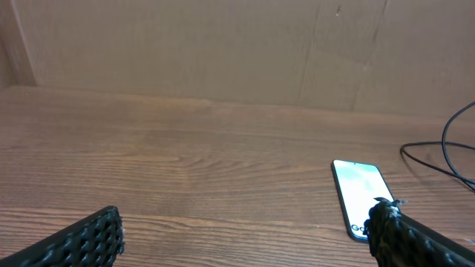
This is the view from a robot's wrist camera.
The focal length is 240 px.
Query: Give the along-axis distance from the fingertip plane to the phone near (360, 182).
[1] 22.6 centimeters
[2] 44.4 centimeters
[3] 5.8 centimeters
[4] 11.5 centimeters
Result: [1]
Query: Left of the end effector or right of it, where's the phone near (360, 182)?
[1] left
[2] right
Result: [2]
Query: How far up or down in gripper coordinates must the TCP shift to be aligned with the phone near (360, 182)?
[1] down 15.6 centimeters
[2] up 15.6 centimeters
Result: [1]
